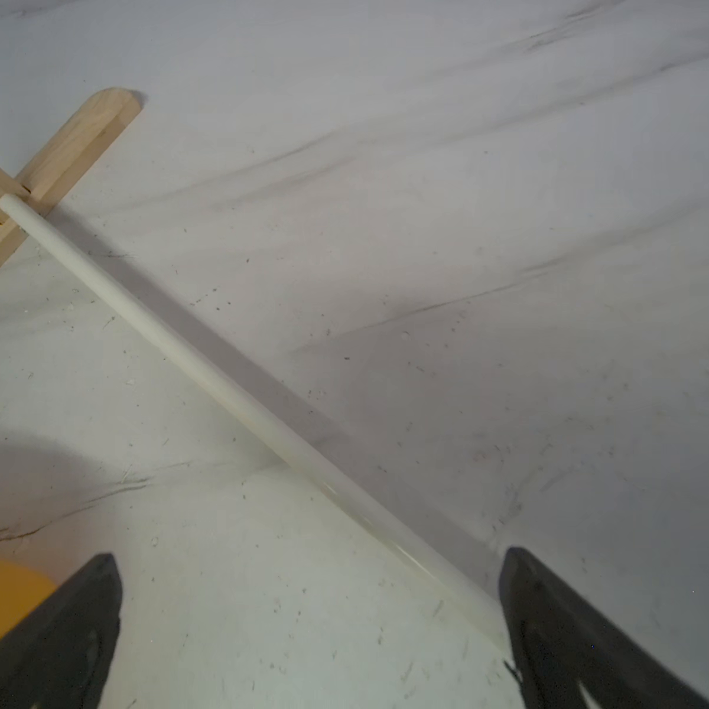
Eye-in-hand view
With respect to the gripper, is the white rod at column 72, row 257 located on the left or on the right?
Left.
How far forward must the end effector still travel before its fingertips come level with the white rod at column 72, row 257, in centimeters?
17.5 centimeters.
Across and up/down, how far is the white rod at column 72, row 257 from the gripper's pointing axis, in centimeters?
Left 14.3 centimeters; up 2.5 centimeters.
